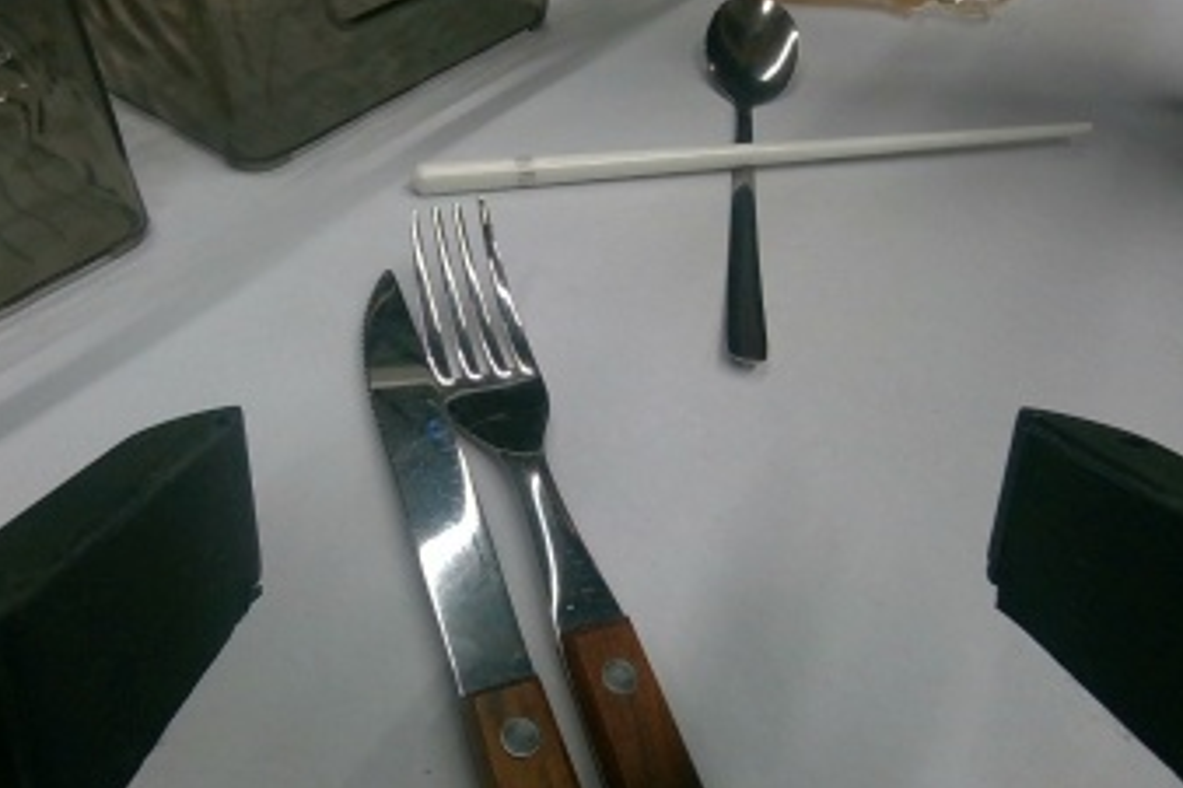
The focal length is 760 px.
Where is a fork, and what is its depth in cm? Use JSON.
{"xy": [484, 365], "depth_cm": 17.7}
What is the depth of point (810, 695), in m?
0.138
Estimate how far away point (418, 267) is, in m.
0.185
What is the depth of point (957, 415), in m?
0.188
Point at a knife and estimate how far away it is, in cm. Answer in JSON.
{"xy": [523, 765], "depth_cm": 11.4}
